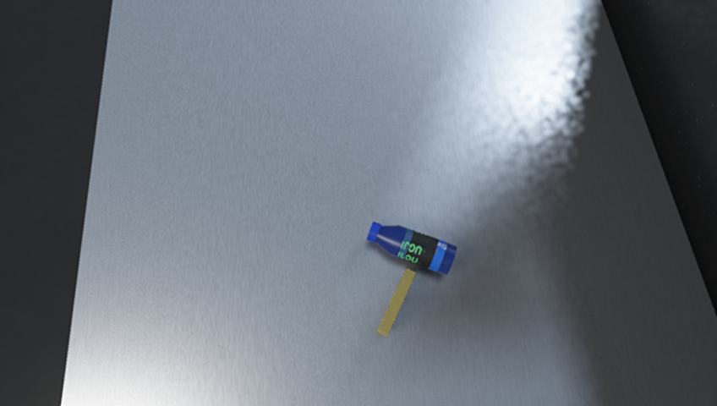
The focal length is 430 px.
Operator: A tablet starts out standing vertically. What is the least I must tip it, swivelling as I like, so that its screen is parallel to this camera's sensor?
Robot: 70°.
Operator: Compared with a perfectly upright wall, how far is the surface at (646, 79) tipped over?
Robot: 0°.
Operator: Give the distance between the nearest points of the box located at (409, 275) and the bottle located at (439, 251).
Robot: 1.8 cm.
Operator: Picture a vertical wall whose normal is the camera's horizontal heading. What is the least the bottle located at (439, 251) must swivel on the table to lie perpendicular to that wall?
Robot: 71°.
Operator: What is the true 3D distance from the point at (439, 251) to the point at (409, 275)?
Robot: 5.7 cm.
